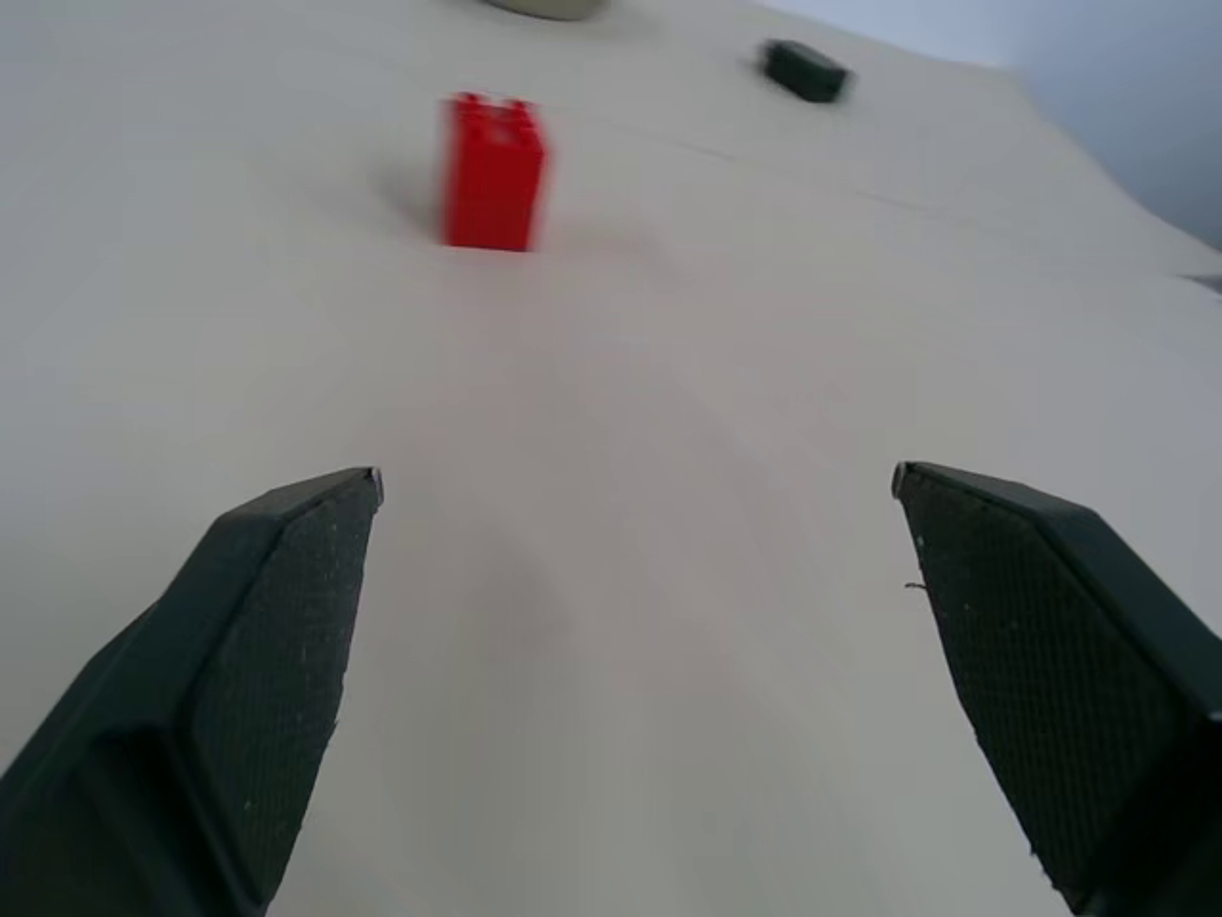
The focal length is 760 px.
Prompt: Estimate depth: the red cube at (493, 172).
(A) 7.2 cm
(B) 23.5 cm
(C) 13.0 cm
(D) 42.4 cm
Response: (B) 23.5 cm

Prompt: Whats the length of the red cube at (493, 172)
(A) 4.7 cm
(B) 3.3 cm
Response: (A) 4.7 cm

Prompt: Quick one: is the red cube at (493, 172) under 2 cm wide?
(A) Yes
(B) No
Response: (B) No

